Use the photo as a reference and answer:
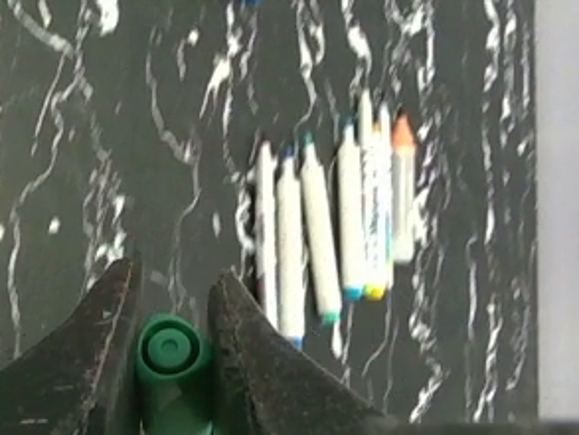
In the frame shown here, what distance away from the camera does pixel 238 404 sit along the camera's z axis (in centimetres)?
8.4

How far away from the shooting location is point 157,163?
14.29 inches

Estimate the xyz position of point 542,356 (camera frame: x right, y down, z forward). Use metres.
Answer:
(0.240, 0.133, 0.787)

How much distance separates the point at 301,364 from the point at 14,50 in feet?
0.80

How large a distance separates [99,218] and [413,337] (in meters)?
0.30

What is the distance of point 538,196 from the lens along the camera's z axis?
77.3 cm

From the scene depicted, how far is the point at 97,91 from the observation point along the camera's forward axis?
1.093 ft

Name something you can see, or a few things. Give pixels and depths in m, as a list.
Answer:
- green pen cap [170, 370]: 0.120 m

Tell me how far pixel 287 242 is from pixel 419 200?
175 millimetres

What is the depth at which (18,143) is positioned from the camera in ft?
0.98

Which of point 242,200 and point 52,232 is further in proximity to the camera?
point 242,200

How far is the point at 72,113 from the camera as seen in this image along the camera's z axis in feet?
1.06

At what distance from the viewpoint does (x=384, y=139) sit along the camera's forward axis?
0.52 meters

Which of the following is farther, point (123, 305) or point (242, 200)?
point (242, 200)

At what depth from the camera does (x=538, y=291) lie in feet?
2.53

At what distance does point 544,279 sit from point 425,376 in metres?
0.25

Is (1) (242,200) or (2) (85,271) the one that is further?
(1) (242,200)

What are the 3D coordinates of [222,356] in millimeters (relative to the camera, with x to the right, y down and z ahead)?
(-9, 18, 99)
